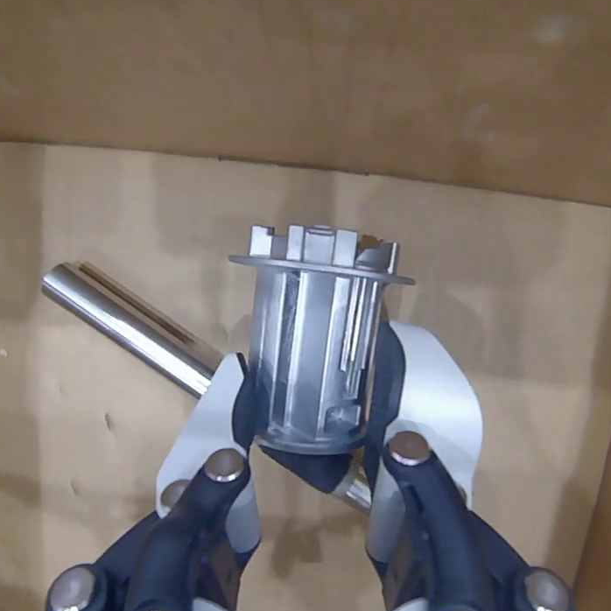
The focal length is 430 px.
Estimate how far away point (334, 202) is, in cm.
16.1
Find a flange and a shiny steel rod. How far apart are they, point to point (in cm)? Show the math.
Flange: at (314, 314), depth ≈ 10.8 cm
Shiny steel rod: at (124, 314), depth ≈ 15.7 cm
Difference across the image ≈ 7.1 cm
Depth difference = 15.7 - 10.8 = 4.9 cm
Straight-line distance = √(difference across the image² + depth difference²) = √(7.1² + 4.9²) = 8.6 cm
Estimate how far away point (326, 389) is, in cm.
10.9
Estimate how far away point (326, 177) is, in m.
0.159
